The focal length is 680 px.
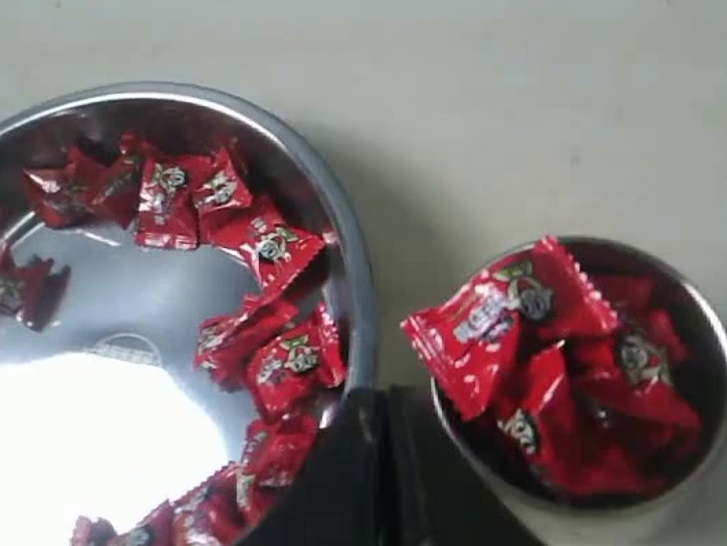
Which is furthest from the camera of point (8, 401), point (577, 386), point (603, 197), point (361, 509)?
point (8, 401)

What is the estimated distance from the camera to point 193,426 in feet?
0.83

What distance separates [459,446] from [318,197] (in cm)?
11.6

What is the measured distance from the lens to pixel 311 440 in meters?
0.23

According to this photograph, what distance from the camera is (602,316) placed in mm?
149

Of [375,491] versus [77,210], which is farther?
[77,210]

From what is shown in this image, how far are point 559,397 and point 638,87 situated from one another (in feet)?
0.56

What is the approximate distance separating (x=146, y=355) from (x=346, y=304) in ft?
0.28

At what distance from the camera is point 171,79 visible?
13.23 inches

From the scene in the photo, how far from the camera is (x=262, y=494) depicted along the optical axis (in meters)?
0.22

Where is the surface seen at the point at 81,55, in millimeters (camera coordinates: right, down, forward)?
(-146, -113, 358)

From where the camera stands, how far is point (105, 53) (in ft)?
1.16

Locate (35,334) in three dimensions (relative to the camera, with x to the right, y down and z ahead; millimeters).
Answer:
(-137, 25, 292)

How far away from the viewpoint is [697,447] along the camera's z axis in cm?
14.2

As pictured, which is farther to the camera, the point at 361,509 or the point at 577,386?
the point at 577,386

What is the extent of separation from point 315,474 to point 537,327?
7.7 centimetres

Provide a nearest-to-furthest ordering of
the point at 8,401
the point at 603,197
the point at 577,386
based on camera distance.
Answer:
the point at 577,386 → the point at 603,197 → the point at 8,401

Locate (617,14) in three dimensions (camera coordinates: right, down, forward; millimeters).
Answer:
(107, -109, 282)

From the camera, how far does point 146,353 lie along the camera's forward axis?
274mm

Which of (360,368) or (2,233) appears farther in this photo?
(2,233)

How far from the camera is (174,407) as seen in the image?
260mm

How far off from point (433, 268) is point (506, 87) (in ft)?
0.28

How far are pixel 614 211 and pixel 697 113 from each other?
0.05 metres
